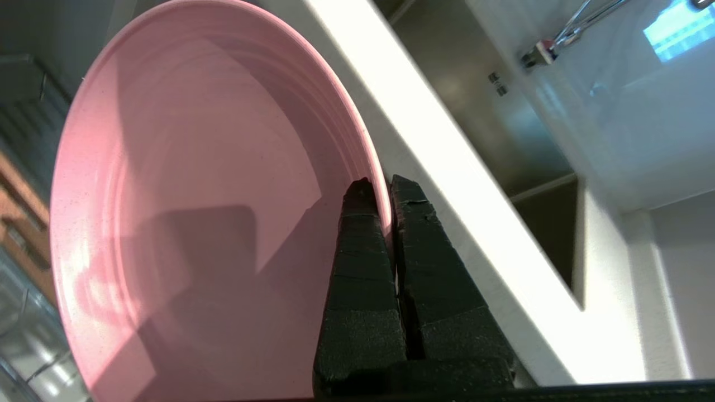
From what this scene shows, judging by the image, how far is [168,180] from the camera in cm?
20.5

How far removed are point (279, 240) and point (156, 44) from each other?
4.29 inches

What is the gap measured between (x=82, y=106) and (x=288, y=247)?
0.129 meters

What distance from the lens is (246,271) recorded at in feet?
0.643

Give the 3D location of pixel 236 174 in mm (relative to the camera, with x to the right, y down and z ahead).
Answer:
(-62, -16, 187)

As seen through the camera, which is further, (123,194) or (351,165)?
(123,194)

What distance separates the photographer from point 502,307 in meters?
0.354

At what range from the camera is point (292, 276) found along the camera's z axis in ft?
0.592

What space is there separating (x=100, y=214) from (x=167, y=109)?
0.240ft

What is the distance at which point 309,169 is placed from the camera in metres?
0.165

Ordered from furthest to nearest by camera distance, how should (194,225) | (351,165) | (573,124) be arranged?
1. (573,124)
2. (194,225)
3. (351,165)

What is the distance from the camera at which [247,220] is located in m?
0.190

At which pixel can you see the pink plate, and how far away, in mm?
(195, 223), 205 mm

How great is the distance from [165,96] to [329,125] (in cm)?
9.8

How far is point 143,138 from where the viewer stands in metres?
0.200

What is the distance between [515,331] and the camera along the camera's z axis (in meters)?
0.362

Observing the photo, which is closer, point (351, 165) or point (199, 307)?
point (351, 165)

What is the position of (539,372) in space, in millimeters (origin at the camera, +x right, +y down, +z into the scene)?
(188, 172, 371)
